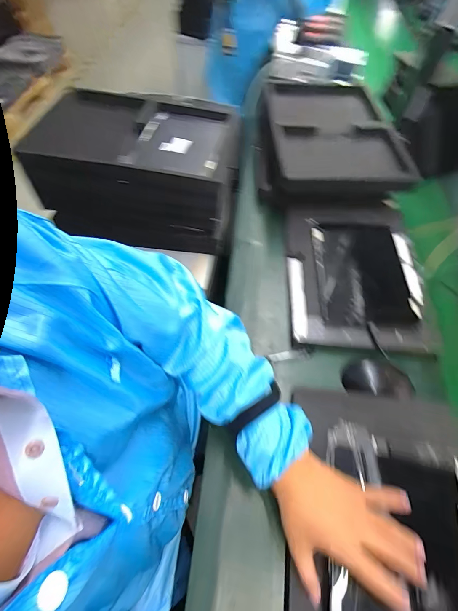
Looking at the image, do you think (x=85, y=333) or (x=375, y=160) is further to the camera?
(x=375, y=160)

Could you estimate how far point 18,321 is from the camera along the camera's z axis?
21.5 cm

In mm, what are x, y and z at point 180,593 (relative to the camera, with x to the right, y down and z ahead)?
(-81, 482, 521)

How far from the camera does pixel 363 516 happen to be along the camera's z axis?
355 millimetres

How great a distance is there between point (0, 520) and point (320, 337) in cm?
47.1

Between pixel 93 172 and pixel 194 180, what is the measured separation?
0.667 feet

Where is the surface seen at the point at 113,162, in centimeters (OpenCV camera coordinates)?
(-22.5, -27.6, 60.0)

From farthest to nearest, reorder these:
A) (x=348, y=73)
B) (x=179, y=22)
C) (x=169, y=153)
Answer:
1. (x=179, y=22)
2. (x=348, y=73)
3. (x=169, y=153)

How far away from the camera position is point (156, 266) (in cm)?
35.6

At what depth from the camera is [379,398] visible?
1.594 ft

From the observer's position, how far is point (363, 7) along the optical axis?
136.2 cm

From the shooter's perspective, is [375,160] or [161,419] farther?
[375,160]

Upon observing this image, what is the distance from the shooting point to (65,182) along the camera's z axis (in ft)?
2.134

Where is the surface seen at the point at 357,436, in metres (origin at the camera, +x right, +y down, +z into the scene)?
(0.187, 0.190, 0.450)

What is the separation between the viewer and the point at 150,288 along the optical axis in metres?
0.338

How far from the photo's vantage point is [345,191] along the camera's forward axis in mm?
670

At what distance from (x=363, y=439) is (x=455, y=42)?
164.2 centimetres

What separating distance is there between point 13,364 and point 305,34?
5.216 ft

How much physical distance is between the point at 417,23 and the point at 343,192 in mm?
1435

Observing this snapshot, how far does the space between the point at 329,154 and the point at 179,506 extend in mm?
790

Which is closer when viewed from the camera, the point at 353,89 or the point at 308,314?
the point at 308,314

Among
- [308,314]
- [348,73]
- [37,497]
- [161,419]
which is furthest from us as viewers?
[348,73]

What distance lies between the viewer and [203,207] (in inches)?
25.98
